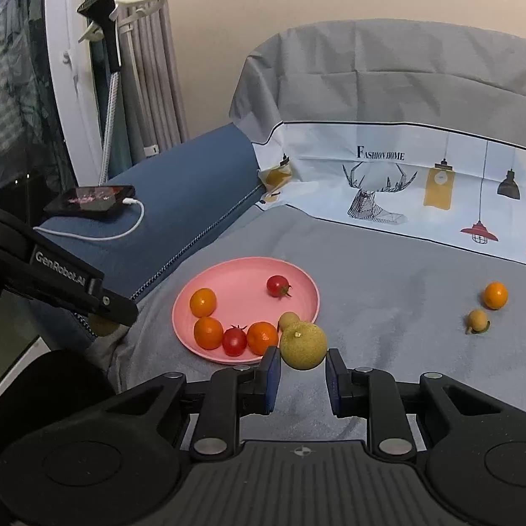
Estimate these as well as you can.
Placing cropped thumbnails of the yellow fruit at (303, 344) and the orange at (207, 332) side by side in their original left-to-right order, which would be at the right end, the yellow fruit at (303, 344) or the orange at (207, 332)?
The yellow fruit.
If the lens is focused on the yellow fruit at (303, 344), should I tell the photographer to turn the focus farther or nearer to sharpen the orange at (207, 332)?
Farther.
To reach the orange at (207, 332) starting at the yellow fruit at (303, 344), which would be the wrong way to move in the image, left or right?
Right.
